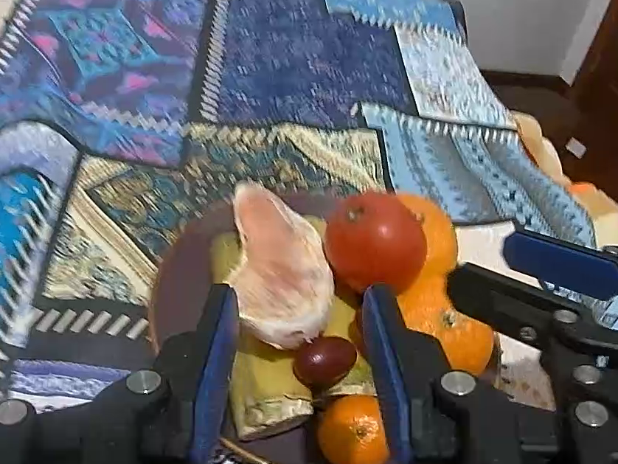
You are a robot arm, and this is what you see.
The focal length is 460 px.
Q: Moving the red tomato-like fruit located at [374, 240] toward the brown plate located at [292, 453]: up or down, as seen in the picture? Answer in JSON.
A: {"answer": "down"}
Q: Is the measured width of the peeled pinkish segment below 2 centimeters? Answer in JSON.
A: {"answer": false}
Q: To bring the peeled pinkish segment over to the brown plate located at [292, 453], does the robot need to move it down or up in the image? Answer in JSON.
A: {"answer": "down"}
